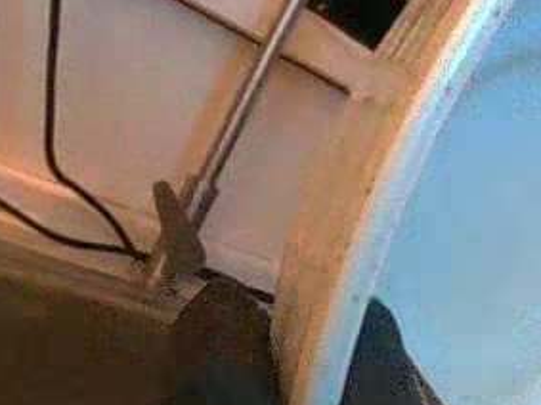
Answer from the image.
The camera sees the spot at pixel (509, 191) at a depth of 0.140 m.
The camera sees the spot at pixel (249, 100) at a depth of 0.562 m.
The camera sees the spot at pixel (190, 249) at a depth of 0.544 m.
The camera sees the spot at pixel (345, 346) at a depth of 0.068 m.
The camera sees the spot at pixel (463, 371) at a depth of 0.148 m.
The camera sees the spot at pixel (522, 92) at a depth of 0.131 m.
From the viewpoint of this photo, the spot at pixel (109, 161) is 0.586 m away.
